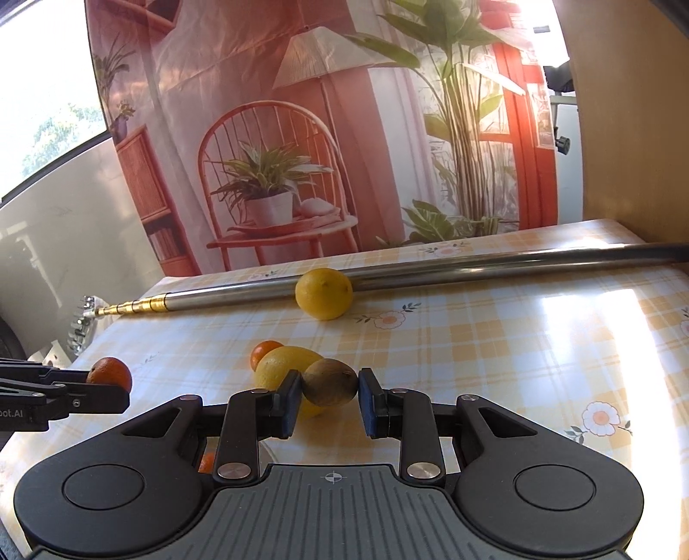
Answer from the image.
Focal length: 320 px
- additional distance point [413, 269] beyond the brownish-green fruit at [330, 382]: 8.3 inches.
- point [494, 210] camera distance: 25.3 inches.
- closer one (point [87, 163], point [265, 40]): Point [265, 40].
